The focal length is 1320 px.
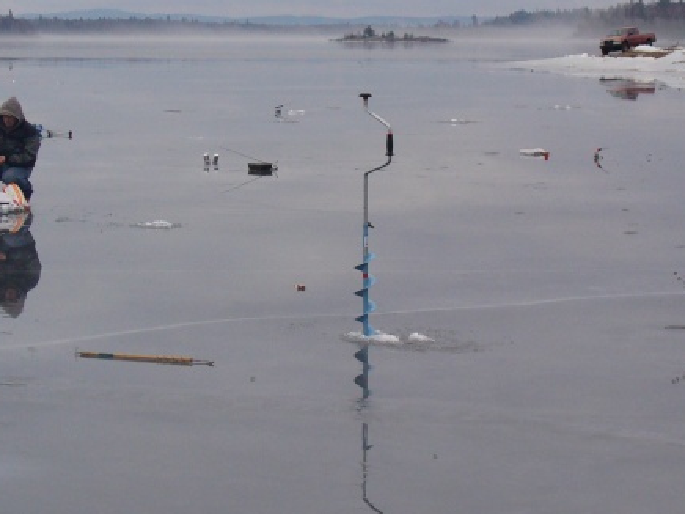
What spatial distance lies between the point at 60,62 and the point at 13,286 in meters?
71.4

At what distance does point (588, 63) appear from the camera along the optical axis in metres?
65.5

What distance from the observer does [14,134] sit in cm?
1523

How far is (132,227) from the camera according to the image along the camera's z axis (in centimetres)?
1378

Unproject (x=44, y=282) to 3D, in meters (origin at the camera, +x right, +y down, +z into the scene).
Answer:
(-2.44, 0.20, 10.97)

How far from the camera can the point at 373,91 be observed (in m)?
42.8

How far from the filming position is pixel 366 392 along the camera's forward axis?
7683 millimetres

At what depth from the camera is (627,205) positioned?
15.3 metres

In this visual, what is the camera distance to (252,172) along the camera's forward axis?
1845 centimetres

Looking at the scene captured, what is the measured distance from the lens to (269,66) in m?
71.8

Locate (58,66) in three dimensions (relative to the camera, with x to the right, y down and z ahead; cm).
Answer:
(-1488, -1000, 6969)

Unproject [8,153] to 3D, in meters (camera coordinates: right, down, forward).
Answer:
(-3.79, -1.18, 15.17)

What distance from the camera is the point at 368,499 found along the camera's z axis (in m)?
5.98

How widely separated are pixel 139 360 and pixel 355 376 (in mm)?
1412
